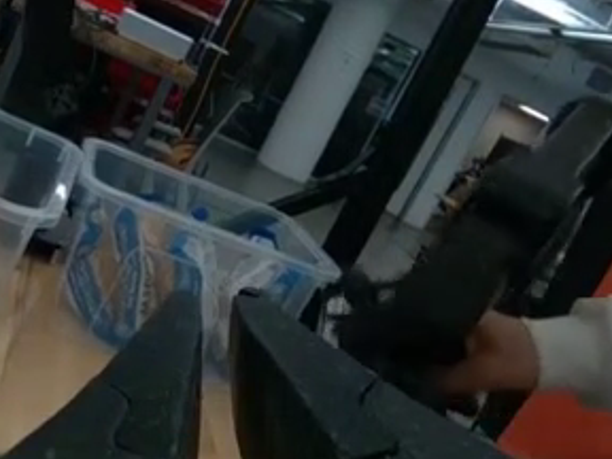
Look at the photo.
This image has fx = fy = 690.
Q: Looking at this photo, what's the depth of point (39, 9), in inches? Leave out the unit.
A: 24.8
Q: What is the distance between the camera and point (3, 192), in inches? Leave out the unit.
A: 24.2
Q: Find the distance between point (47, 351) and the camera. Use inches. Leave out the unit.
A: 22.2
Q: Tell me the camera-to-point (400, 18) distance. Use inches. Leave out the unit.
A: 228.4
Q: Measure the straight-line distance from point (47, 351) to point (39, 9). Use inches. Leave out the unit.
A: 13.0
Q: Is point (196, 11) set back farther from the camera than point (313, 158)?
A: No.
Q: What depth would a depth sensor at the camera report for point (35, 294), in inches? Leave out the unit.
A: 25.5
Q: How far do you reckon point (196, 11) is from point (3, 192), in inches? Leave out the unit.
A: 165.0
